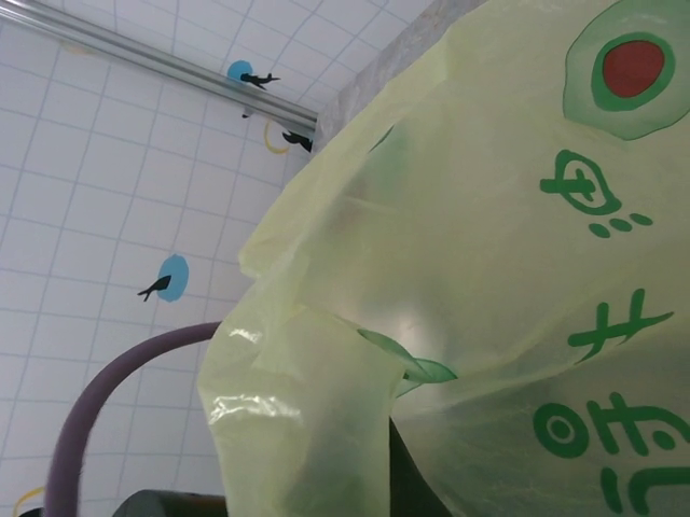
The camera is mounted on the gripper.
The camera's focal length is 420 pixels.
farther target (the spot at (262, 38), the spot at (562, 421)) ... The spot at (262, 38).
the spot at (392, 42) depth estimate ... 60 centimetres.
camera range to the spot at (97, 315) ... 69 centimetres.
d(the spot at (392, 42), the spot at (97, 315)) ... 63 centimetres.
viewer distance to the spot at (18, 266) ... 65 centimetres.
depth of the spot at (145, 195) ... 74 centimetres.
